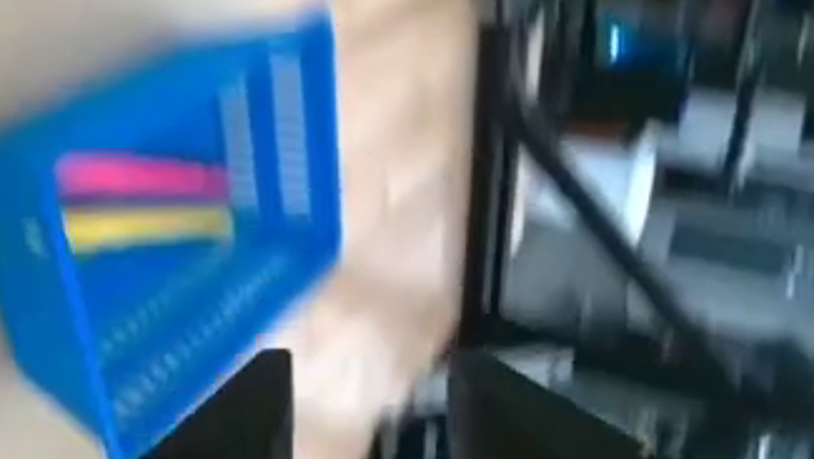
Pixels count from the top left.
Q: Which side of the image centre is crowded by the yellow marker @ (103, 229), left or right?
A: left
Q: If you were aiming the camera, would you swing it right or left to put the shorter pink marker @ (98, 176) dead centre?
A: left
